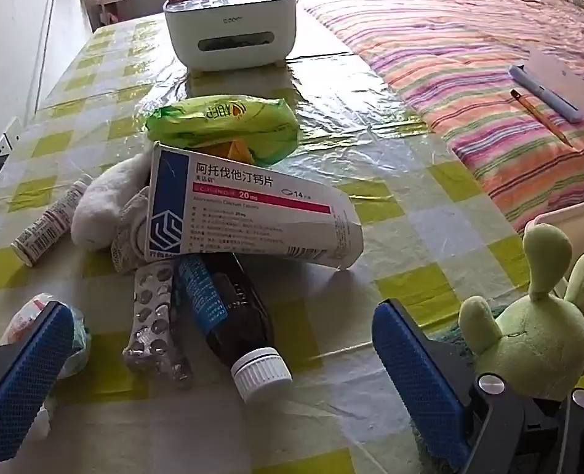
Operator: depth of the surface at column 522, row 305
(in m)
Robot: 0.159 m or so.
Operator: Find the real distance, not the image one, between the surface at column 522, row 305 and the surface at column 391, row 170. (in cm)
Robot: It comes to 23.8 cm.
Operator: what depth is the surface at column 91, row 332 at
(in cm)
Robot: That's 24.6 cm.
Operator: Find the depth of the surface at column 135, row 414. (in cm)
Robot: Roughly 20.7 cm from the viewpoint.
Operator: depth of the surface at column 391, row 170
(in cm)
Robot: Its depth is about 37.5 cm.
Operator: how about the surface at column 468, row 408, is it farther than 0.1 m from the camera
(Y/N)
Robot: N
